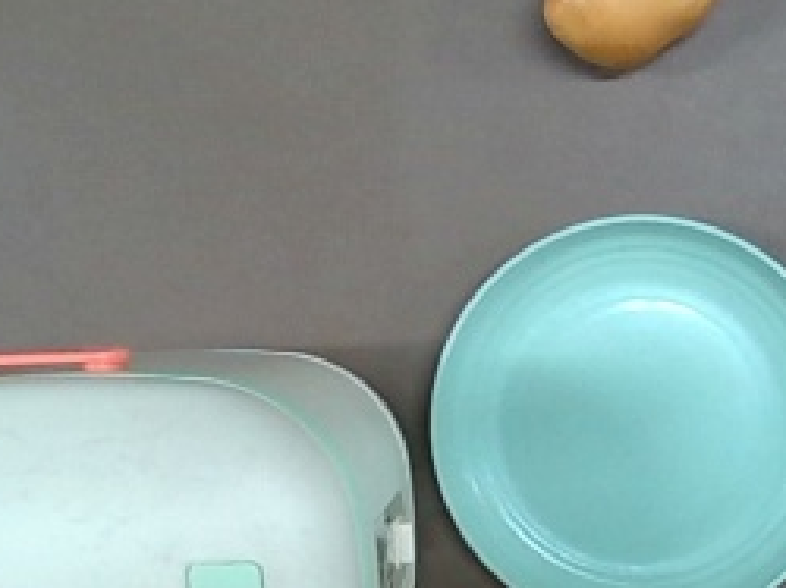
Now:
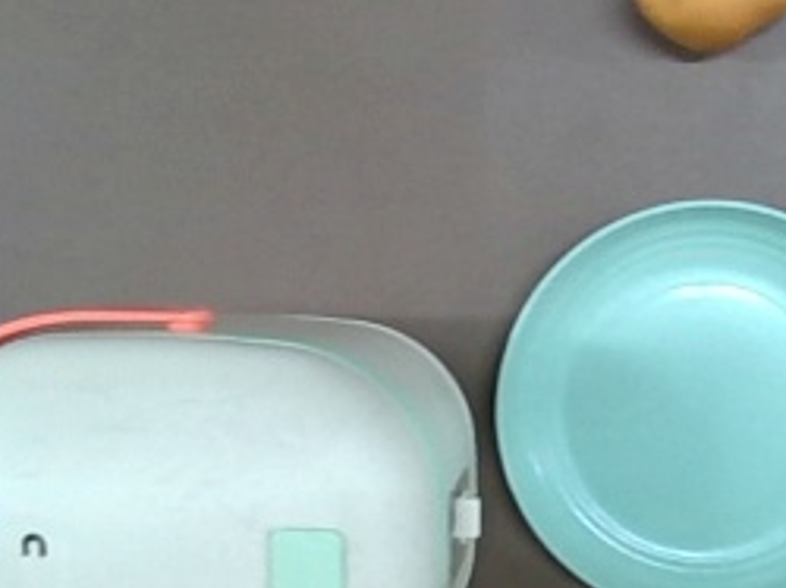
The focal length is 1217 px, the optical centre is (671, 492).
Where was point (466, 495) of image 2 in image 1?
[399, 519]
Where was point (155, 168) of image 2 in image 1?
[81, 209]
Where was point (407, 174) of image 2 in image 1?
[331, 203]
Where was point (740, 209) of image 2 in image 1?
[661, 222]
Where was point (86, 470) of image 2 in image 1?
[2, 513]
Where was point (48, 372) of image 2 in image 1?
out of view
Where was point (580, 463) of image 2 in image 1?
[518, 483]
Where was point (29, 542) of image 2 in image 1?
out of view
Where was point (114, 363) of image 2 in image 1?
[26, 406]
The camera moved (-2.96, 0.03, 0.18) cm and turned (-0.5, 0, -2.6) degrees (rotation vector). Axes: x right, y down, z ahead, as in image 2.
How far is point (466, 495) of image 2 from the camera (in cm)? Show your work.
Same point in image 1: (399, 519)
Lens distortion: small
Without the rotation = (399, 519) rotated by (0.5, 0, 2.6) degrees = (398, 496)
Parallax in x = 398 - 466 = -68 px
Pixels from centre = 398 - 671 = -273 px
Depth = (focal length * move right - pixels from centre * move ahead) / parallax = (1217 * (-2.96) - (-273) * 0.18) / (-68) = (-3602.32 - (-49.14)) / (-68) = -3553.18 / (-68) = 52.3 cm
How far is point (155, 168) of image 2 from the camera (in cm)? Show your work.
Same point in image 1: (81, 209)
Lens distortion: small
Without the rotation = (81, 209) rotated by (0.5, 0, 2.6) degrees = (93, 171)
Parallax in x = 93 - 155 = -62 px
Pixels from centre = 93 - 671 = -578 px
Depth = (focal length * move right - pixels from centre * move ahead) / parallax = (1217 * (-2.96) - (-578) * 0.18) / (-62) = (-3602.32 - (-104.04)) / (-62) = -3498.28 / (-62) = 56.4 cm
